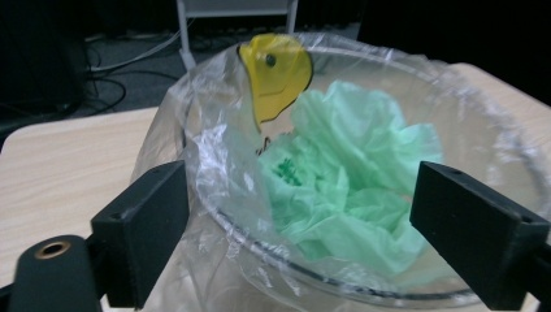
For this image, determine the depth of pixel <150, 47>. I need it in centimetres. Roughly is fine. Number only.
196
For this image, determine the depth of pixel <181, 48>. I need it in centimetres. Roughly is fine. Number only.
198
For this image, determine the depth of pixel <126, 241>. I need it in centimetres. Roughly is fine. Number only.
6
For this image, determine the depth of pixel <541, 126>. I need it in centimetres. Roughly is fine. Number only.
46
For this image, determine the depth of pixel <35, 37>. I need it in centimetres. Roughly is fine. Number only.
108
